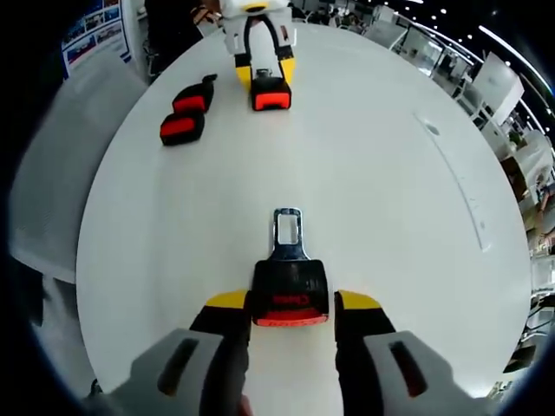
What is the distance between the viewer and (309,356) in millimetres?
108

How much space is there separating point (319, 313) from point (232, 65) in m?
0.45

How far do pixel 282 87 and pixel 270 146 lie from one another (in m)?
0.09

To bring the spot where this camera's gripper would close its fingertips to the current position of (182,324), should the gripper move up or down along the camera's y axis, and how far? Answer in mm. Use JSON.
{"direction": "down", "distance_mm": 28}

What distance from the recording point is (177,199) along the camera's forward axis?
15.4cm

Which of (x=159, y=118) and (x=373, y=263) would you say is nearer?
(x=373, y=263)

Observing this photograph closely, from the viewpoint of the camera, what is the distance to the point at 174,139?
6.79 inches

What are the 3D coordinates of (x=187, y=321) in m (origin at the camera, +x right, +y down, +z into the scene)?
(-0.076, 0.086, 0.112)

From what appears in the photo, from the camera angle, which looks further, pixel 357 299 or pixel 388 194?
pixel 388 194

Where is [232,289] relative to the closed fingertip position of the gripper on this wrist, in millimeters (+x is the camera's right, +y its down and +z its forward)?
(-43, -3, 2)

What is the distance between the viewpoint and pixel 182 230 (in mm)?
143

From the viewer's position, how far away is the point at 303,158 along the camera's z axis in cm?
18.3

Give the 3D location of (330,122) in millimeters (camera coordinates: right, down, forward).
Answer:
(61, -116, 214)

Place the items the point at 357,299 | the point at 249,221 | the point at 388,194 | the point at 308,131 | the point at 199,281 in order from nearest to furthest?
the point at 357,299 → the point at 199,281 → the point at 249,221 → the point at 388,194 → the point at 308,131

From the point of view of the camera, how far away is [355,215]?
0.524 feet

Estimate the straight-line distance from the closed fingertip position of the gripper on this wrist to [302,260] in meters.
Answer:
0.03

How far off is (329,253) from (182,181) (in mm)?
155

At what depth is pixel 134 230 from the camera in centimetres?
13.7

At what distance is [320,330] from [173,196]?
176 mm

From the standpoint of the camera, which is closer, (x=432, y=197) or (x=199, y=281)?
(x=199, y=281)

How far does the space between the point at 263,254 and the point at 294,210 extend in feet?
0.15

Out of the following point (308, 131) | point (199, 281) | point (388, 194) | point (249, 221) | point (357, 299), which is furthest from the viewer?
point (308, 131)

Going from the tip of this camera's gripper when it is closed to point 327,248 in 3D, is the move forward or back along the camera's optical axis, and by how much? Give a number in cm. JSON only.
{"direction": "forward", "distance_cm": 2.0}

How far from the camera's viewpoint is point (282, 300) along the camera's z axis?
0.10 metres

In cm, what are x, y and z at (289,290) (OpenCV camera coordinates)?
(0.3, 4.9, 10.8)

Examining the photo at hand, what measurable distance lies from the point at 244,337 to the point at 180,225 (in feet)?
0.38

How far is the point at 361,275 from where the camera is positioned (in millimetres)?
137
